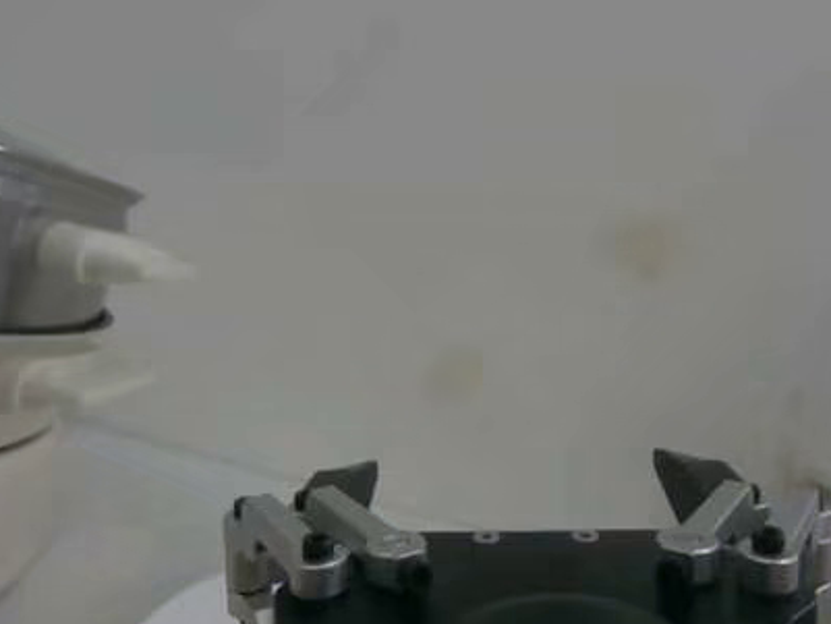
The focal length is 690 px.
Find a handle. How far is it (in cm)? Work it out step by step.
Position in the image: (102, 258)
Edges: (40, 246), (189, 275)
Apparent size = √((189 - 40)² + (275 - 246)²) = 152 px
True size ≈ 7.0 cm
Distance from the camera = focal length × true size / apparent size = 690 × 7.0 / 152 = 31.8 cm
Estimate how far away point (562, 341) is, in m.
0.69
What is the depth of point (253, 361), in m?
0.65
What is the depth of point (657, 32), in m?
0.70
